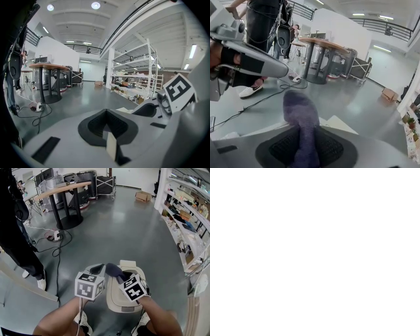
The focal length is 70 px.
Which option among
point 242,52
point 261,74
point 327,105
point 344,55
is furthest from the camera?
point 344,55

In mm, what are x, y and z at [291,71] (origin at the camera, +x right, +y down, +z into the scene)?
(-559, -306, 1705)

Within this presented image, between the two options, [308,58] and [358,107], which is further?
[308,58]

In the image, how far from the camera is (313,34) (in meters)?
3.815

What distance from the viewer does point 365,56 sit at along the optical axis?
8.463 ft

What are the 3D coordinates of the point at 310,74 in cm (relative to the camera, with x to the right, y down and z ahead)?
(-11.8, -22.4, 180.9)

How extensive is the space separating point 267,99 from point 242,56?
2.503ft

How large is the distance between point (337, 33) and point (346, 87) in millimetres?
2984

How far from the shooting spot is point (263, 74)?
0.092 meters

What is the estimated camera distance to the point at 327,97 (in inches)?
42.43

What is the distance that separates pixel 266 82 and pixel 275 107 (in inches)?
21.87

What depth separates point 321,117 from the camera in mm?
681

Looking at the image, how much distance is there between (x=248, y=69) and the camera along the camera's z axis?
73 mm

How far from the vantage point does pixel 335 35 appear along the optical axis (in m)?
3.287

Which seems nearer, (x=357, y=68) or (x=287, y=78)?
(x=287, y=78)

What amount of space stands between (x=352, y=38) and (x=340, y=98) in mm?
3044

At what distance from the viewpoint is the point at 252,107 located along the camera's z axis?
1.629ft

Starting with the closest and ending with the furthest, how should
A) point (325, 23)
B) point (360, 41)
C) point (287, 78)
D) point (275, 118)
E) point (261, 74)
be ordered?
point (261, 74) < point (275, 118) < point (287, 78) < point (360, 41) < point (325, 23)

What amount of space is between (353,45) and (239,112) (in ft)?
12.593

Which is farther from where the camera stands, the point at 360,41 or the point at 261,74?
the point at 360,41

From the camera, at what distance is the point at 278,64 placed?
103 millimetres

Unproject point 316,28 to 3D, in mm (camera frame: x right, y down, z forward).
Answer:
(195, -3429, 4025)
